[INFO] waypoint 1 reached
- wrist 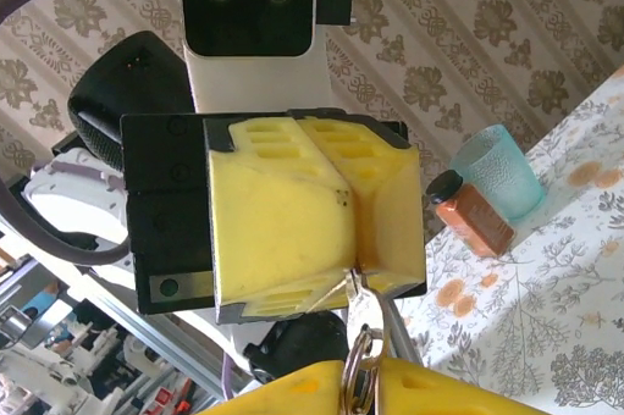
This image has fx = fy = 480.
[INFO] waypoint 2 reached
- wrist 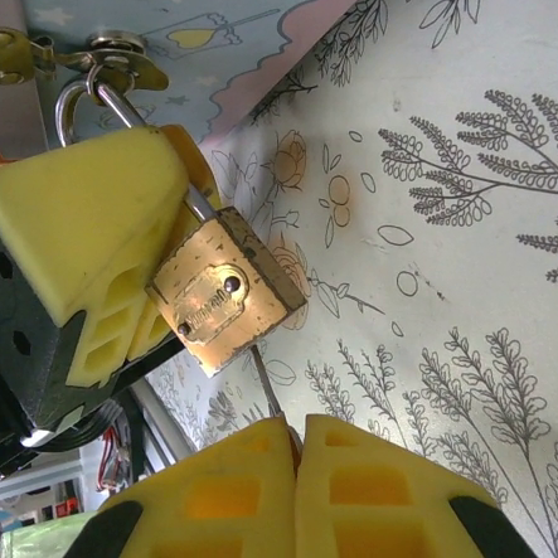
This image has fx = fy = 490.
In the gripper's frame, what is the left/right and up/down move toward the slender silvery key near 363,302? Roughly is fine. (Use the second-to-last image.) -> Right: 1 millimetre, up: 18 millimetres
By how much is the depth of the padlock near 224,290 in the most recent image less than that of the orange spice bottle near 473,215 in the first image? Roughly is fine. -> 421 millimetres
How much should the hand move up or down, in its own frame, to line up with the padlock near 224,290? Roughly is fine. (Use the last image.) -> Up: 23 millimetres
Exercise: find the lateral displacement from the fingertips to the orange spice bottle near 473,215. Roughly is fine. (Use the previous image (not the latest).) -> Right: 132 millimetres
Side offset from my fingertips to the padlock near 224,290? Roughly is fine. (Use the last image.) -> Left: 14 millimetres
